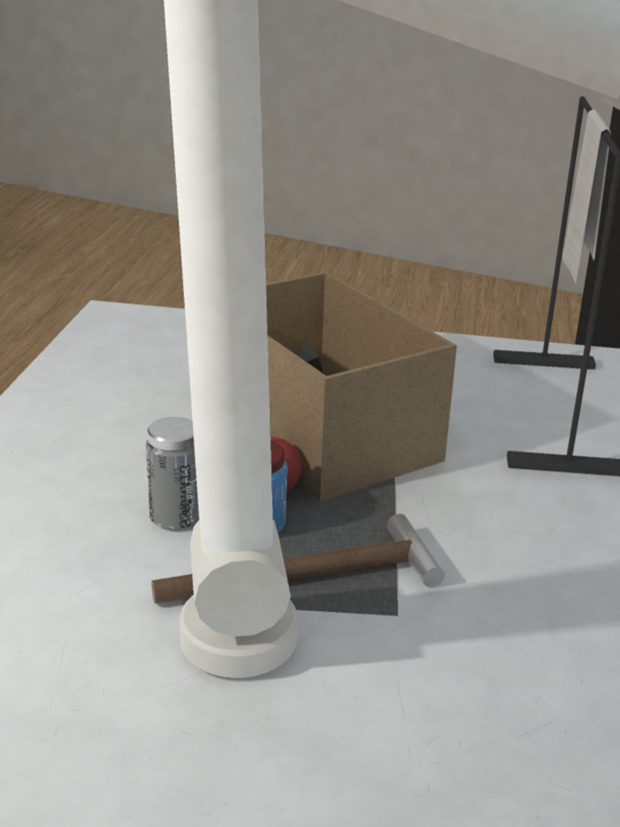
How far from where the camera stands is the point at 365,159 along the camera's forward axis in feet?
13.11

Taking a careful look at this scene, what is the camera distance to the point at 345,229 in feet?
13.64

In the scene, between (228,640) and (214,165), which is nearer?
(214,165)

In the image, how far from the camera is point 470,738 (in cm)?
97.1

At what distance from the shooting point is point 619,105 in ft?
2.86

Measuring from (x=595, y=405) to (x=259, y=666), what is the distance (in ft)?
2.53

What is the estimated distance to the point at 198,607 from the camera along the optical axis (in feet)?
3.25

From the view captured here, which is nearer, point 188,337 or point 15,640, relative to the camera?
point 188,337

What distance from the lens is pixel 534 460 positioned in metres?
1.40

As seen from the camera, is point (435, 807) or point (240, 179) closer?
point (240, 179)

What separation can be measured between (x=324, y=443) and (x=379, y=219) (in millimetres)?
2912

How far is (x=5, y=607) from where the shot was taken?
1117mm

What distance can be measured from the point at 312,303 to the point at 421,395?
11.61 inches

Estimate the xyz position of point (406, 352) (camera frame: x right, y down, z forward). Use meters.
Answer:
(0.130, -0.082, 1.418)

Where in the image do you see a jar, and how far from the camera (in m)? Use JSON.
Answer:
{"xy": [172, 473], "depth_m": 1.209}

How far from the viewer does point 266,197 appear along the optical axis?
13.973 feet

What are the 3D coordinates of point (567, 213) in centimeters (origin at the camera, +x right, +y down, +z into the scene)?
(38.5, -29.9, 158.0)

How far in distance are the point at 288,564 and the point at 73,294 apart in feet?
8.89
